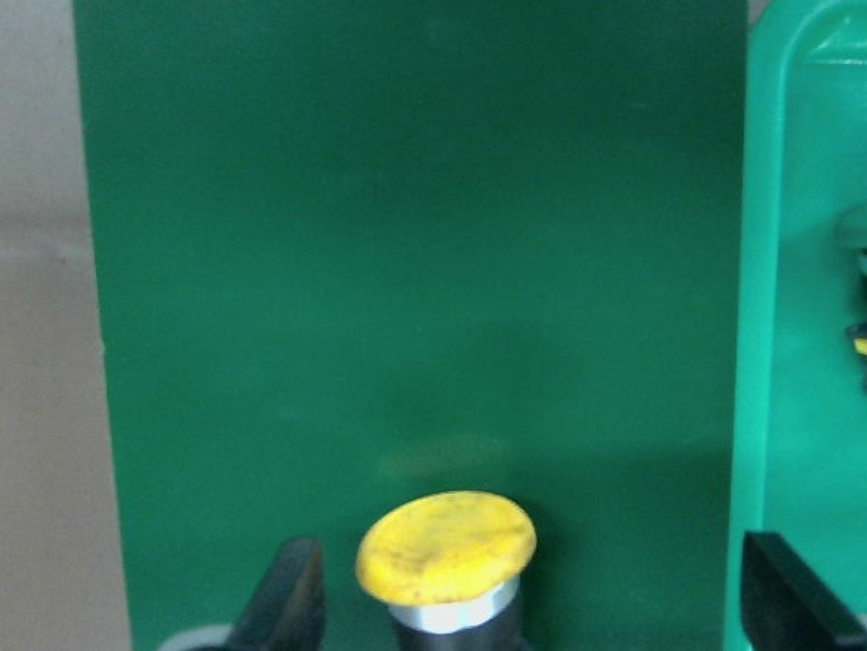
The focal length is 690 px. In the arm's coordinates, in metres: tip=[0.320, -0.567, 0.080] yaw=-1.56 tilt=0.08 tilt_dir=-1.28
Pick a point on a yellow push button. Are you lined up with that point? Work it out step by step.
Yellow push button: pixel (445, 547)
Spot straight below the gripper: (528, 550)
Offset right in the picture ≈ -0.019 m
Offset up in the picture ≈ 0.006 m
Picture right, in the arm's axes = (cos(yaw), sin(yaw)) = (cos(-1.56), sin(-1.56)) = (0.011, -1.000)
Picture up, in the arm's axes = (-sin(yaw), cos(yaw)) = (1.000, 0.011)
Move = offset right × picture right + offset up × picture up = -0.019 × (0.011, -1.000) + 0.006 × (1.000, 0.011) = (0.006, 0.019) m
Goal = tip + move = (0.320, -0.567) + (0.006, 0.019) = (0.326, -0.548) m
Distance to move = √(0.006² + 0.019²) = 0.01992 m
Lined up (within 0.02 m)? 0.01992 < 0.02, so yes
